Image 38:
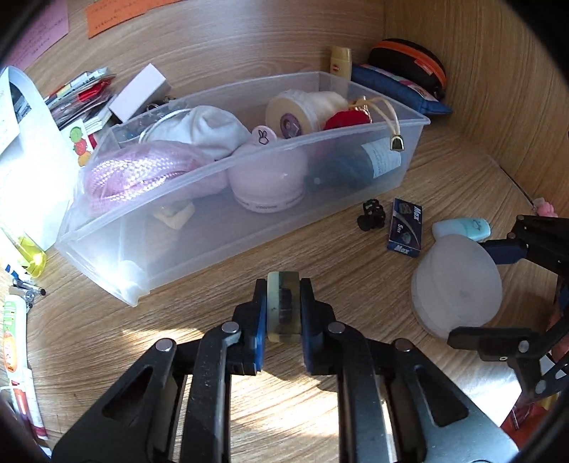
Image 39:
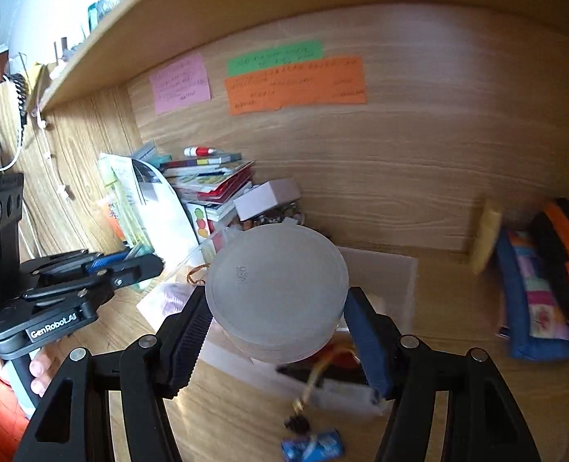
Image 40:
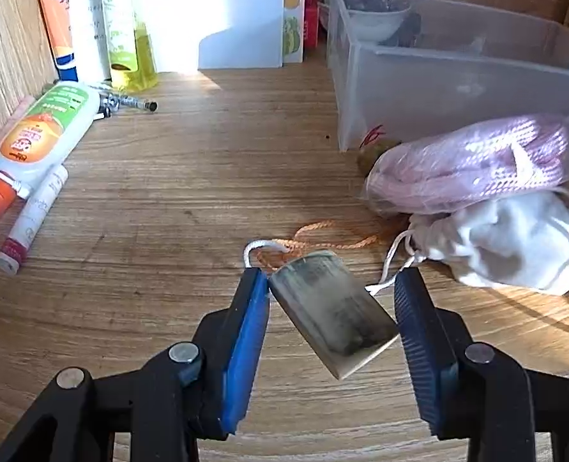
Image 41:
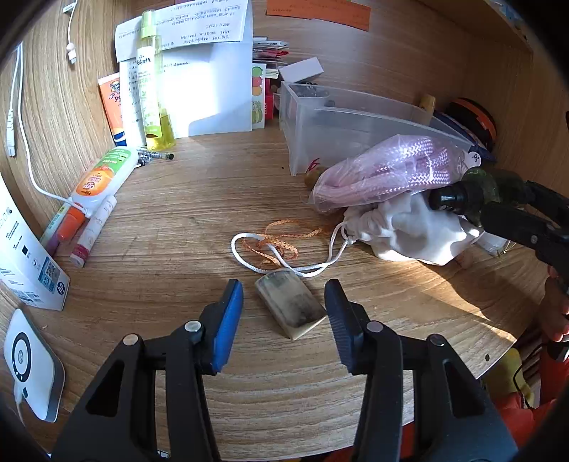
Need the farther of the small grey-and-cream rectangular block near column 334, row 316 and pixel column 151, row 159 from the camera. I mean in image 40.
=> pixel column 151, row 159
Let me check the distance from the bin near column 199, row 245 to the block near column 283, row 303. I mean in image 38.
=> 0.061 meters
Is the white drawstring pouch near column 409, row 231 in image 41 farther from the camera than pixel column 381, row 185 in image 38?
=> no
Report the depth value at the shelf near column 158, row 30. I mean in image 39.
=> 0.177 meters
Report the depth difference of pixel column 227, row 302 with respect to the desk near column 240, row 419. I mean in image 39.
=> -0.088 meters
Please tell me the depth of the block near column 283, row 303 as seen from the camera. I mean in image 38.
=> 0.103 meters
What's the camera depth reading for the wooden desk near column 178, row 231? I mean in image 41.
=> 0.162 meters
